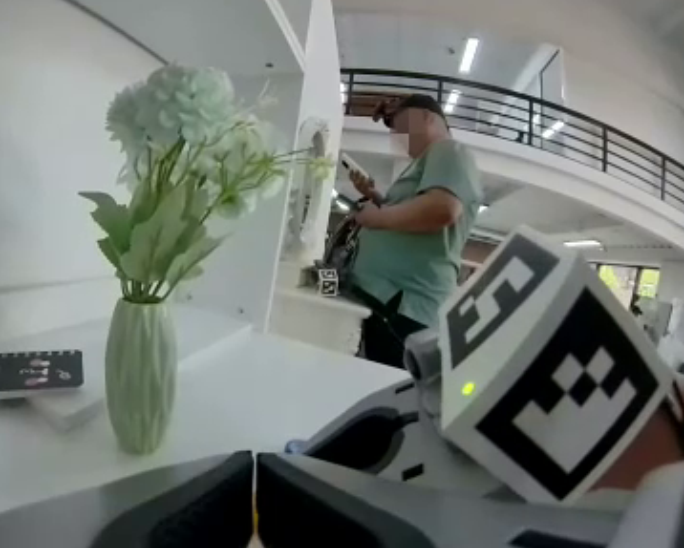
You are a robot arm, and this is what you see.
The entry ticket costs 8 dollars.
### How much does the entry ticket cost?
The entry ticket costs 8 dollars.

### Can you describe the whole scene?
The view is of a bright indoor space with white furniture and an upper level with a black railing. In front, a vase of pale flowers and a dark notebook sit on a white surface, with dark gripper jaws at the bottom and a black-and-white patterned cube at the right. A man in a green shirt and a cap stands further back, holding a device in his hand.

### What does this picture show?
A pale green vase of artificial-looking flowers stands on a white surface in front of a gripper, while a man in a green shirt and dark cap stands behind.

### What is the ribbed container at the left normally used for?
It is normally used for holding and displaying flowers.

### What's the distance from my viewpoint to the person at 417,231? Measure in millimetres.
about 1004 millimeters

